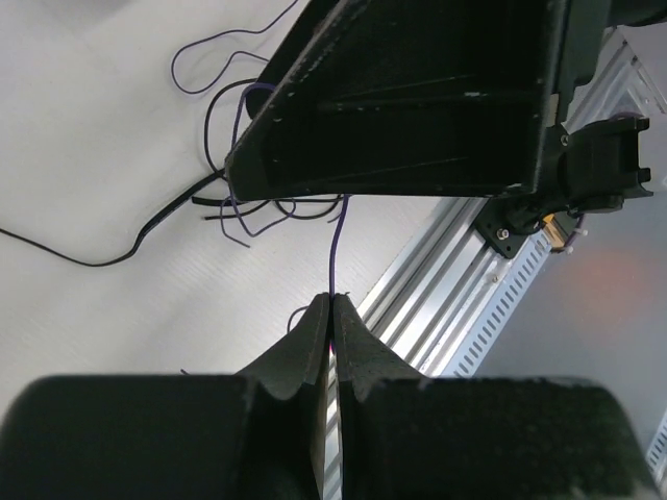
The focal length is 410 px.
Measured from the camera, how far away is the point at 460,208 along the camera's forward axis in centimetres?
48.3

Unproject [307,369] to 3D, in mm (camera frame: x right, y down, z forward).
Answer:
(-6, 22, 80)

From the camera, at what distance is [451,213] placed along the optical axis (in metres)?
0.478

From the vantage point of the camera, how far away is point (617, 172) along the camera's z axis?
0.383m

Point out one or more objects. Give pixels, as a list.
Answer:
- thin purple cable [334, 251]

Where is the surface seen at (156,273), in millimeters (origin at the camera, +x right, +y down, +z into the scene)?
(-155, 15, 352)

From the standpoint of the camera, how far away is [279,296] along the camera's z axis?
39.5cm

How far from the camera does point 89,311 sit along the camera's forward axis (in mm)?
331

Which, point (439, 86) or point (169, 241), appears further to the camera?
point (169, 241)

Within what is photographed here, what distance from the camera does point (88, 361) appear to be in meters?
0.330

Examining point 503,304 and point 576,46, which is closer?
point 576,46

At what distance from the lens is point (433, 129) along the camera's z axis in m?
0.106

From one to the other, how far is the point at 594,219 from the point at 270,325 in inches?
18.68

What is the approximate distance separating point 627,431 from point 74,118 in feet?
1.322

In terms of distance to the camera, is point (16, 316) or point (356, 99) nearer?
point (356, 99)

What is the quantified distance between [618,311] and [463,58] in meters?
0.624

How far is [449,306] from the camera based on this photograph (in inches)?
18.55

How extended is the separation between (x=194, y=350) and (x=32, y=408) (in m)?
0.353
